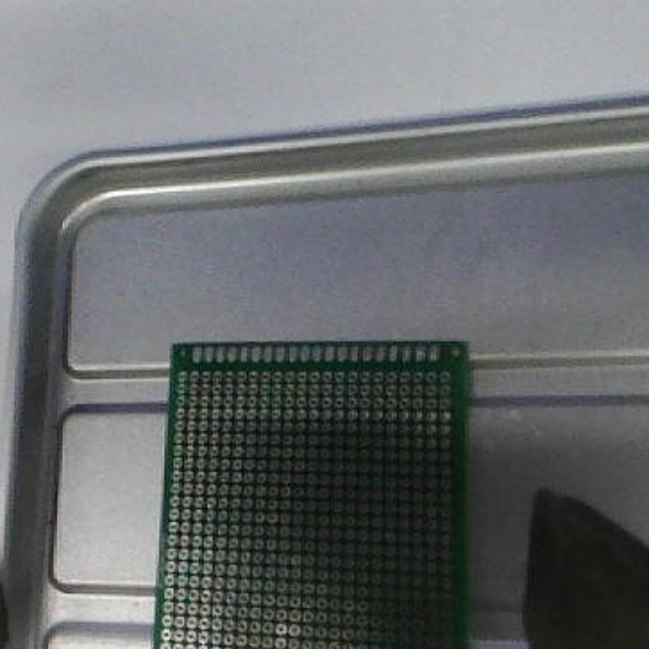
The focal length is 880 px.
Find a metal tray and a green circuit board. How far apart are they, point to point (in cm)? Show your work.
Metal tray: at (40, 463), depth ≈ 19.1 cm
Green circuit board: at (310, 551), depth ≈ 17.3 cm
Gap in the image plane ≈ 5.9 cm
Depth gap = 19.1 − 17.3 = 1.8 cm
Distance = √(gap in the image plane² + depth gap²) = √(5.9² + 1.8²) = 6.2 cm
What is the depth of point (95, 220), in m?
0.201
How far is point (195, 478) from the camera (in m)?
0.182
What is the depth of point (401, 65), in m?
0.194
